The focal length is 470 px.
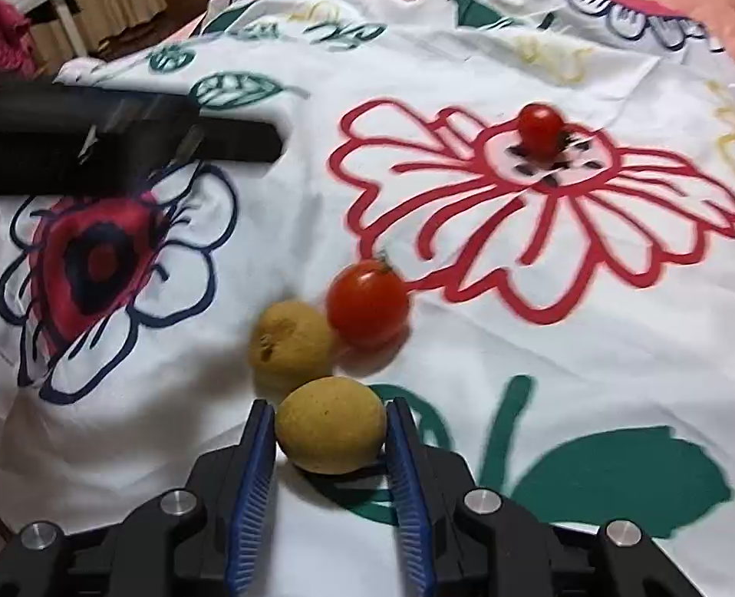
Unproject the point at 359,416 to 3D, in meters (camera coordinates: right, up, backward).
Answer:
(-0.002, -0.029, -0.115)

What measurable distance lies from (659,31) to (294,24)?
36.1cm

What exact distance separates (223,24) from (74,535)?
757 millimetres

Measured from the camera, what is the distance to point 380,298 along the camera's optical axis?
0.484ft

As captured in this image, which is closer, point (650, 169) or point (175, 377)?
point (175, 377)

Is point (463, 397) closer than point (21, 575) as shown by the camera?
No

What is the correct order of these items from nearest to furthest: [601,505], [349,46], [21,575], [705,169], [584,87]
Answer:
1. [21,575]
2. [601,505]
3. [705,169]
4. [584,87]
5. [349,46]

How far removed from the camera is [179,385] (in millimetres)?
146

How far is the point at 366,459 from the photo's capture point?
11.7 cm

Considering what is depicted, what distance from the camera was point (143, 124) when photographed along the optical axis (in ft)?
0.296

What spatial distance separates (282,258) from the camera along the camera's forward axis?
18.2 cm

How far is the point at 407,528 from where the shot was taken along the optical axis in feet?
0.279

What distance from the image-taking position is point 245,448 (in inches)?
3.75

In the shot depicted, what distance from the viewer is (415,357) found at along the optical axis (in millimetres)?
150

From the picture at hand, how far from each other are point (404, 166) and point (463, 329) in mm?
97

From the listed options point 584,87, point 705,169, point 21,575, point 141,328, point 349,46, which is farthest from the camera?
point 349,46

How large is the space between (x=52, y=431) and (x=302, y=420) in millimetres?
94

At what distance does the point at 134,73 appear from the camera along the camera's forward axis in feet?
0.863

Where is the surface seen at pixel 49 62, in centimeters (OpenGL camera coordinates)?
(-193.4, 146.8, -215.8)

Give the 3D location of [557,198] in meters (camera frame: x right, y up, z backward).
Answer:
(0.085, 0.044, -0.196)

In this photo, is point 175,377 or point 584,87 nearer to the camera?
point 175,377

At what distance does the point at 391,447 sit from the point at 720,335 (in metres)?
0.119

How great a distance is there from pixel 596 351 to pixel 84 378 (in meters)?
0.174
